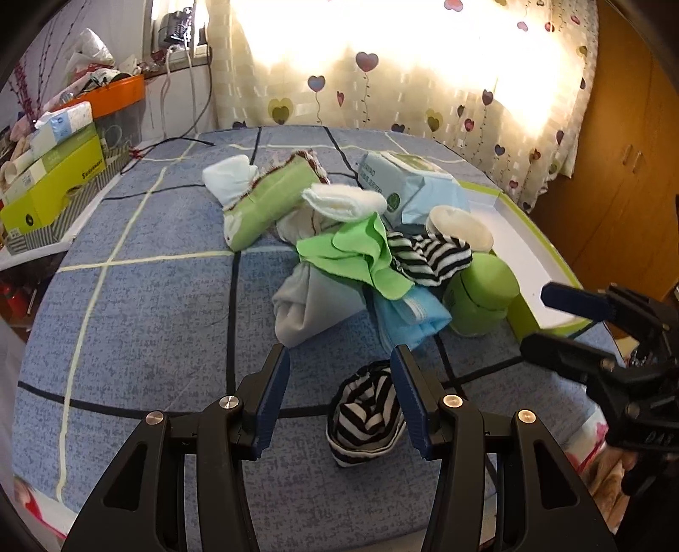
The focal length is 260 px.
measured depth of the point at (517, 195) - 87.9 cm
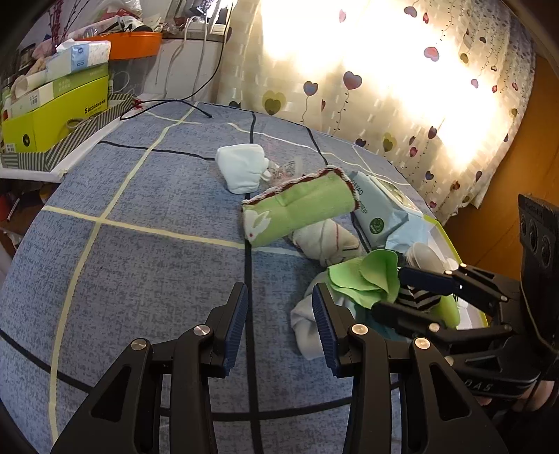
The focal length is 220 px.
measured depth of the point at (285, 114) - 55.5 cm
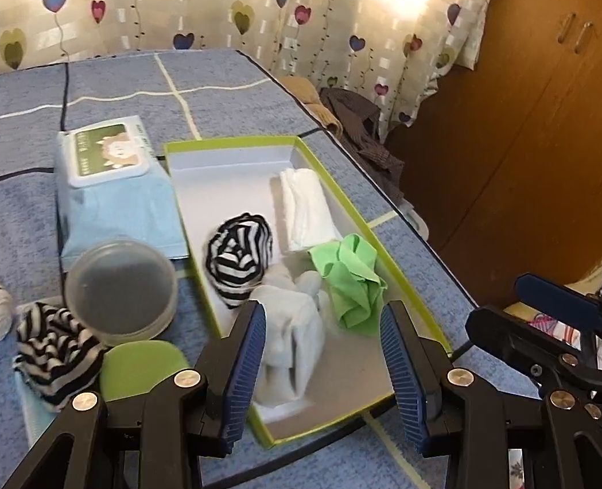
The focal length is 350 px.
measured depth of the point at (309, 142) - 43.5 cm
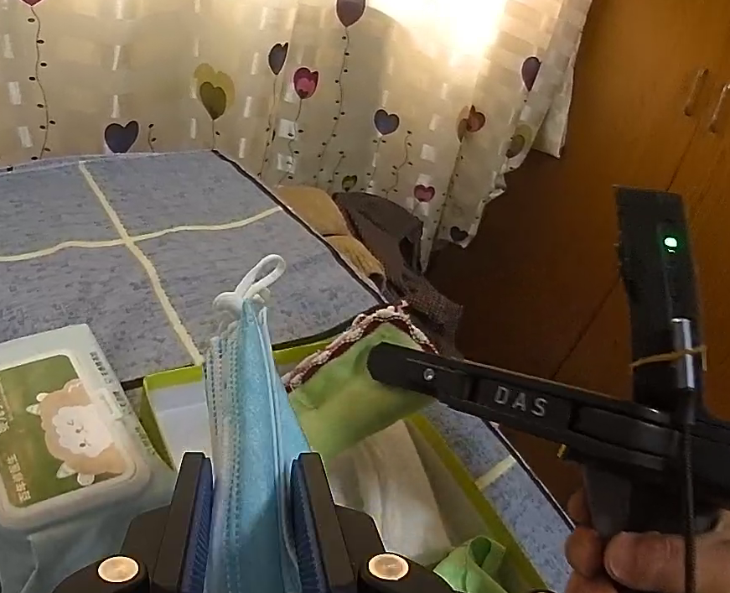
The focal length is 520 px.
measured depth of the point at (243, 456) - 11.2 cm
